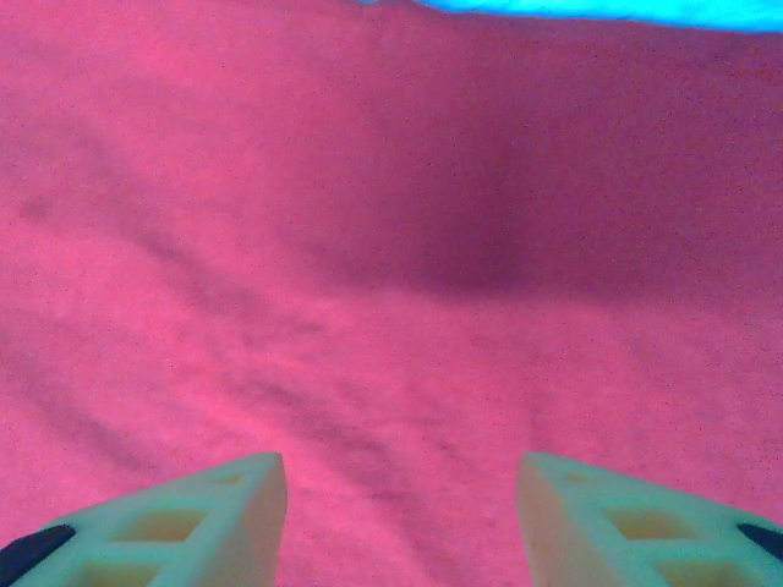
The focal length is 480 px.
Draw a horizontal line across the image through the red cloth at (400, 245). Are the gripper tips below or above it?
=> Below
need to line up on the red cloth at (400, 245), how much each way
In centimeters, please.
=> Right: 0.1 cm; up: 1.9 cm
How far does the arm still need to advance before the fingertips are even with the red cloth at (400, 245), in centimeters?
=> About 7.7 cm
